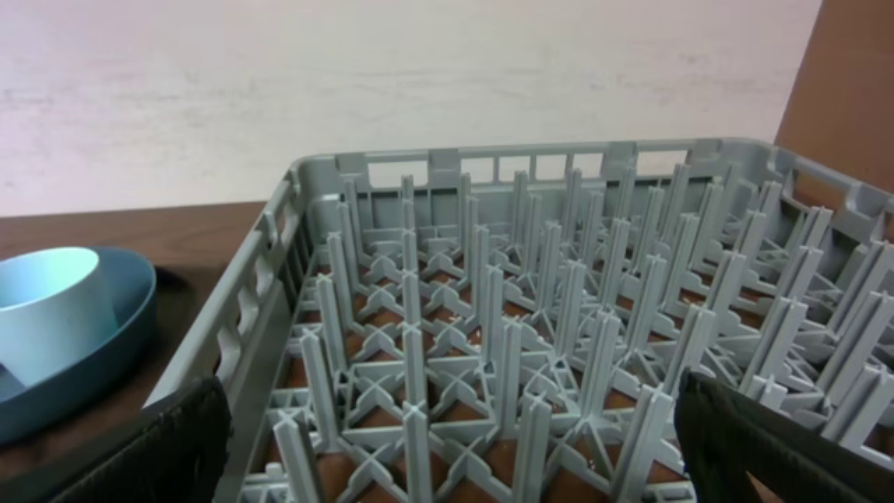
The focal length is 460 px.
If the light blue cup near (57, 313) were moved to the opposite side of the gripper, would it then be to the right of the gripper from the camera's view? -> yes
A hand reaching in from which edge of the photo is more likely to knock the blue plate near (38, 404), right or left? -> left
